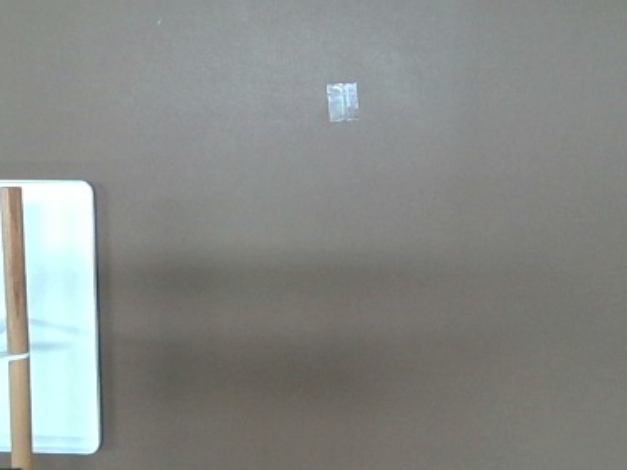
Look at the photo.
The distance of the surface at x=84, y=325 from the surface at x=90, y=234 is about 8.0 cm.
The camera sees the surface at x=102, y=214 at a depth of 52.8 cm.
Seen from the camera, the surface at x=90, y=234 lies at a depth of 52.5 cm.
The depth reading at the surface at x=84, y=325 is 53.5 cm.
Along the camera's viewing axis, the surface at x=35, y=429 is 54.5 cm out.
